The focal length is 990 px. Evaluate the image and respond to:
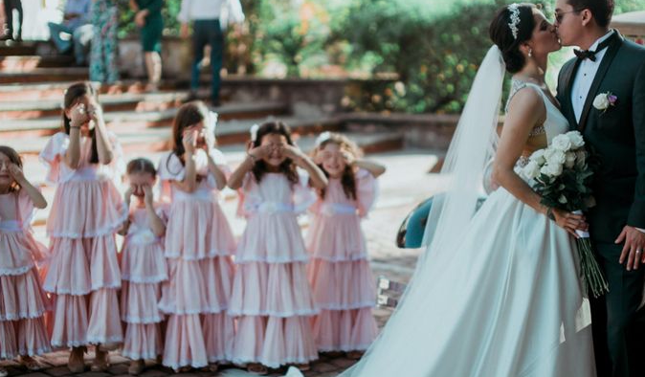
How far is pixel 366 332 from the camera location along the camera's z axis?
20.5 ft

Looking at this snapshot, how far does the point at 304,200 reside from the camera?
6.10 m

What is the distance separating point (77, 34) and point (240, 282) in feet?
25.9

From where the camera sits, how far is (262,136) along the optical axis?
5987 mm

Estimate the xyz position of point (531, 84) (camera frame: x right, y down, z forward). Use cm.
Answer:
(87, -43, 411)

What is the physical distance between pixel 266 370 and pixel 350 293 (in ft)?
2.61

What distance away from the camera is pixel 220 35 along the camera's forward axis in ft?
43.9

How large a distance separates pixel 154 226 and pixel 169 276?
12.2 inches

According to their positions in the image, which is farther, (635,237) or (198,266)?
(198,266)

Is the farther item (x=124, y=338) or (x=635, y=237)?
(x=124, y=338)

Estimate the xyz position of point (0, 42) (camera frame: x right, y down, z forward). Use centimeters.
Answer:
(-360, -163, 1102)

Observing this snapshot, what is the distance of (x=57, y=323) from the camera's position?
5.78 meters

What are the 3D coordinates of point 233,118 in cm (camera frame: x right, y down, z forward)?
(-122, -96, 1345)

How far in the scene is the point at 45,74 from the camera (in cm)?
1218

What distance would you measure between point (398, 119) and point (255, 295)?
28.6 ft

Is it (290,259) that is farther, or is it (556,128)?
(290,259)

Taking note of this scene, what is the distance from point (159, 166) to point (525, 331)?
2710 millimetres

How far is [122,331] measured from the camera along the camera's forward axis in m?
5.84

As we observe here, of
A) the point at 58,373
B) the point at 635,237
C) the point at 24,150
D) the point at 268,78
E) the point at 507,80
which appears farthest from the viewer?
the point at 268,78

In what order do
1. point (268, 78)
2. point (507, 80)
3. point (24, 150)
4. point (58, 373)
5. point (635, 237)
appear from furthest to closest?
point (268, 78)
point (507, 80)
point (24, 150)
point (58, 373)
point (635, 237)

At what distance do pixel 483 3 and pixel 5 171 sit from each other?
10.1 m

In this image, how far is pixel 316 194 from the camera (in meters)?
6.40

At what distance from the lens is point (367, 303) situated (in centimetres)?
627
